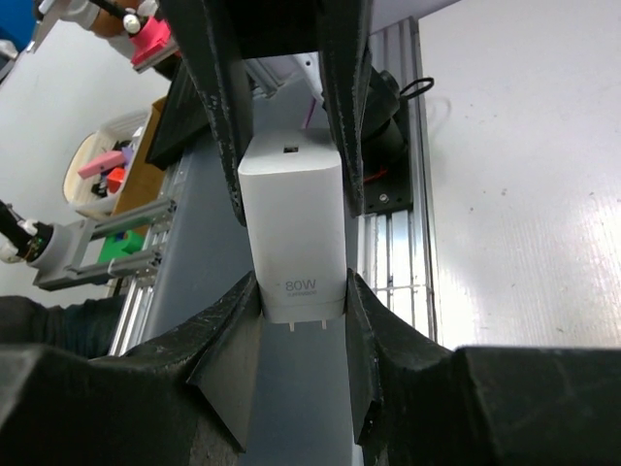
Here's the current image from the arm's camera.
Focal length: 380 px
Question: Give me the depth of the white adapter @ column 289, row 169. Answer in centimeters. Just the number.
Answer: 11.1

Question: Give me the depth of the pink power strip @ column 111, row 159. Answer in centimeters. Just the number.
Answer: 119.5

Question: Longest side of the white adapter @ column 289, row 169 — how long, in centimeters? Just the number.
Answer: 6.9

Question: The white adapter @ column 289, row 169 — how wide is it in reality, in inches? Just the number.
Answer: 1.2

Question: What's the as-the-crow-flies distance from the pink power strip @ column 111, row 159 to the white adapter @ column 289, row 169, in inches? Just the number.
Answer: 50.3

